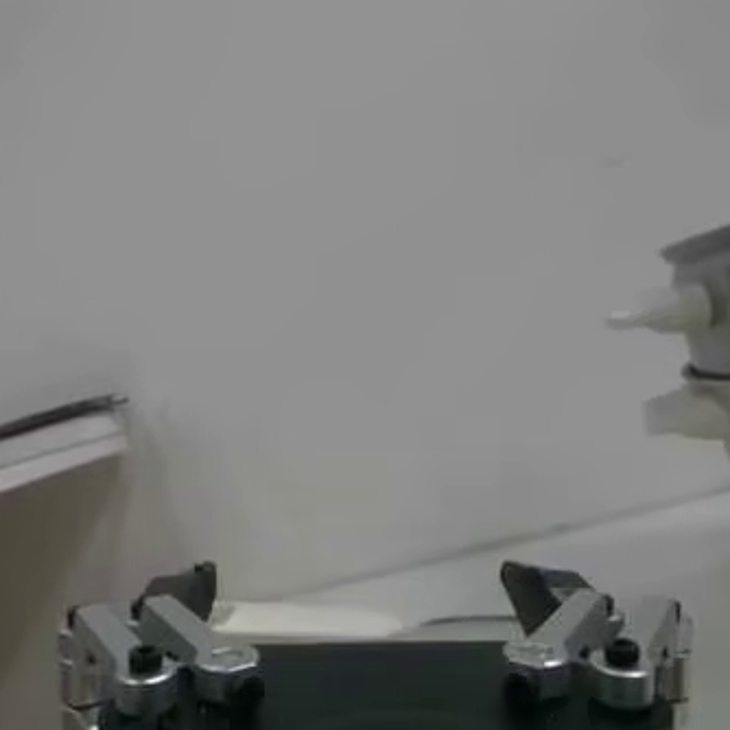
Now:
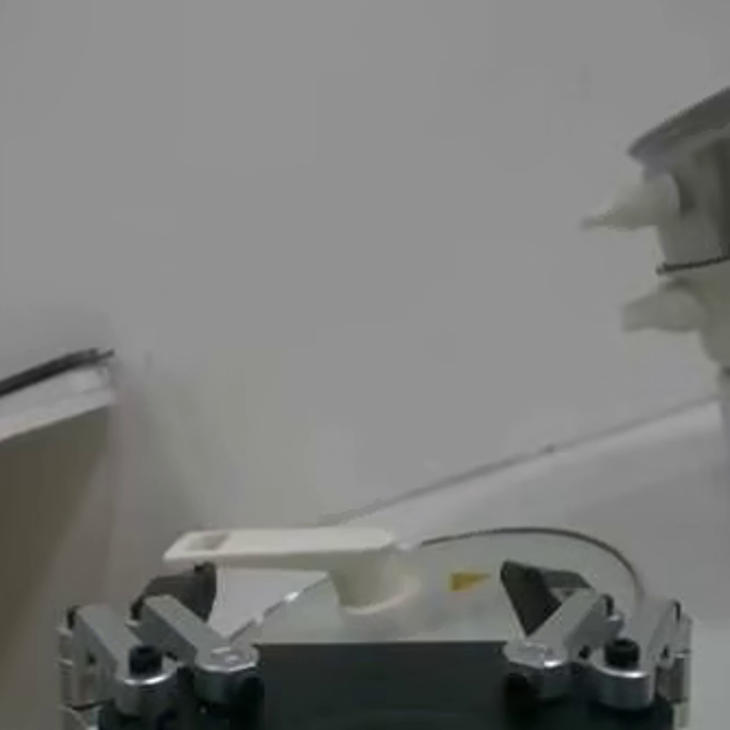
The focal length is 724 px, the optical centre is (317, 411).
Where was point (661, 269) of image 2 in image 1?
[687, 372]
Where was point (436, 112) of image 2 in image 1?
[464, 185]
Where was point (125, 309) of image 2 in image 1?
[143, 356]
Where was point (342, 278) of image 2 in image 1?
[361, 341]
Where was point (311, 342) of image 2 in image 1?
[326, 402]
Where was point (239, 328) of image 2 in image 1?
[255, 384]
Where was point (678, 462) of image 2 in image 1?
[692, 556]
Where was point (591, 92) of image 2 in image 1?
[619, 177]
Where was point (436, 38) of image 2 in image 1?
[468, 114]
